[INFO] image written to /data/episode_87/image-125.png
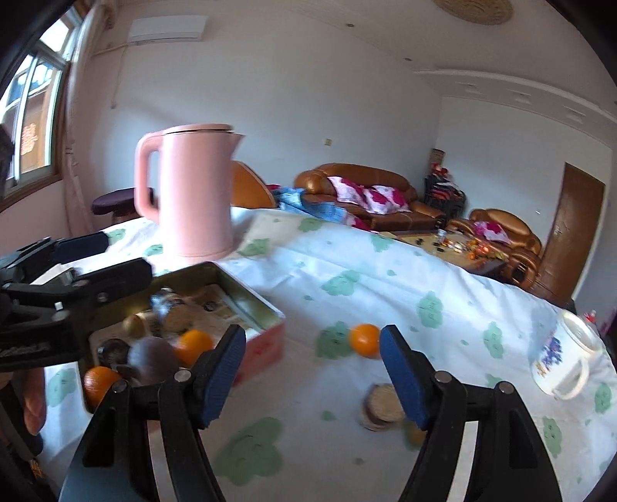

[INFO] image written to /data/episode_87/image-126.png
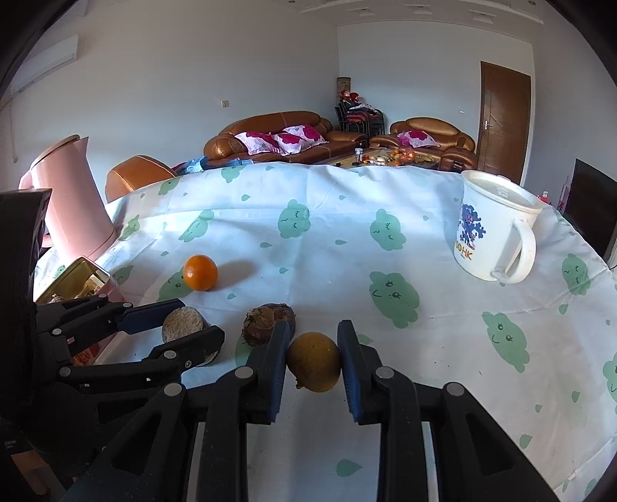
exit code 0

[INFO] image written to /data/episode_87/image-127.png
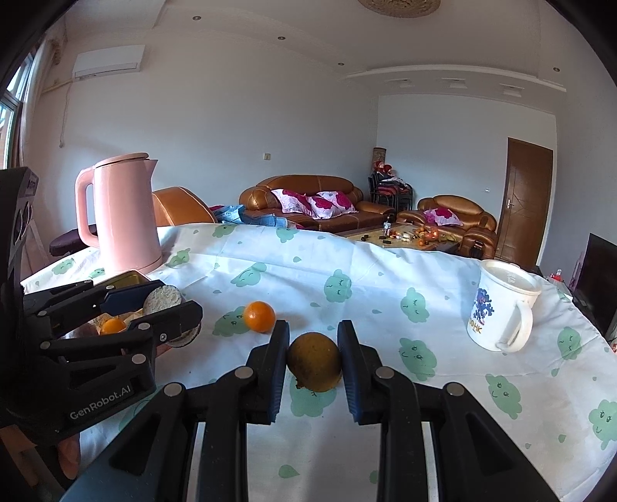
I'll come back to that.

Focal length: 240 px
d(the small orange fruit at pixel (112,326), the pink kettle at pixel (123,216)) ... 0.231 m.
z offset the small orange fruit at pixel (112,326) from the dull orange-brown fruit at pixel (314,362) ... 0.090 m.
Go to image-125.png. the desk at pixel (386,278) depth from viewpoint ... 0.366 m.
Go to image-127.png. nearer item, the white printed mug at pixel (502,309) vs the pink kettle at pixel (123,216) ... The white printed mug.
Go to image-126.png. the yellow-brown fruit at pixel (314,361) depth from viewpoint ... 0.096 m.
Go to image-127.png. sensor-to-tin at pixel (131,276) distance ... 0.286 m.
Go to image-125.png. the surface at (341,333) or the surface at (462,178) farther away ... The surface at (462,178).
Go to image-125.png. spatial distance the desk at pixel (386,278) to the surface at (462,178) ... 4.336 m.
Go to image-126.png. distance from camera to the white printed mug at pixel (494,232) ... 0.172 m.
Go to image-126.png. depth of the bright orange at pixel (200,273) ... 0.205 m.
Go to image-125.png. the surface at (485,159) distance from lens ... 2.981 m.
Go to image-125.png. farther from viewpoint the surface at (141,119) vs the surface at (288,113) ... The surface at (288,113).
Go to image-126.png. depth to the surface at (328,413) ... 0.124 m.
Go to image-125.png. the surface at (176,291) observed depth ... 0.266 m.
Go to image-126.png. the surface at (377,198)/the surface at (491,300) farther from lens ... The surface at (377,198).
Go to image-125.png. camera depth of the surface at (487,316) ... 0.292 m.
